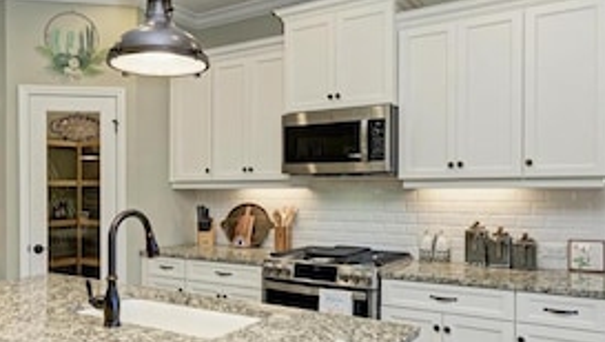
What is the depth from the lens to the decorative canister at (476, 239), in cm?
346.7
